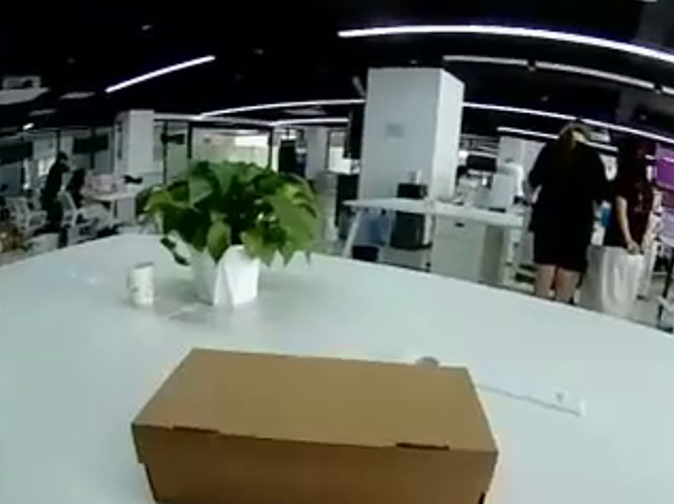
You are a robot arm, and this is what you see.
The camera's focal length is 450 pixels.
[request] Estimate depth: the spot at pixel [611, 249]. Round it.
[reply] Roughly 2.58 m
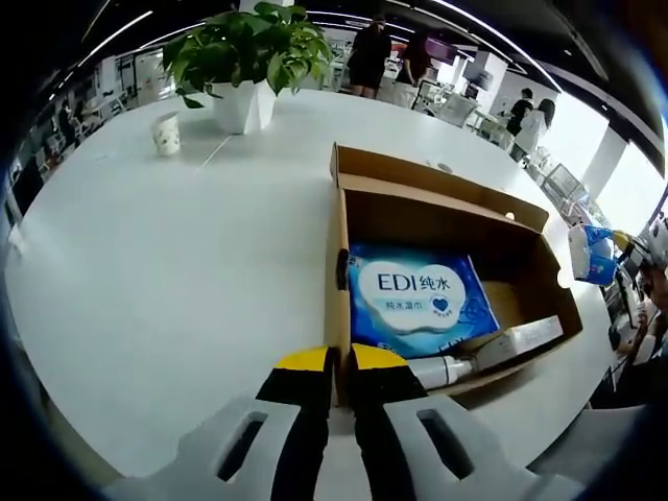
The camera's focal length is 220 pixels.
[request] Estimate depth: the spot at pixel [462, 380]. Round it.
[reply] Roughly 0.15 m
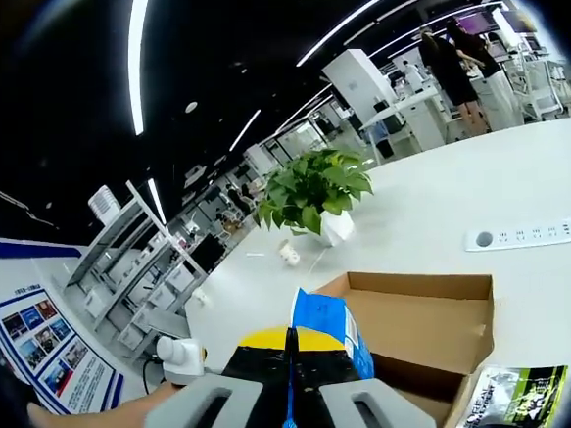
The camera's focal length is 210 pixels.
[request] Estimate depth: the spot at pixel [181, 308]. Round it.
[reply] Roughly 1.85 m
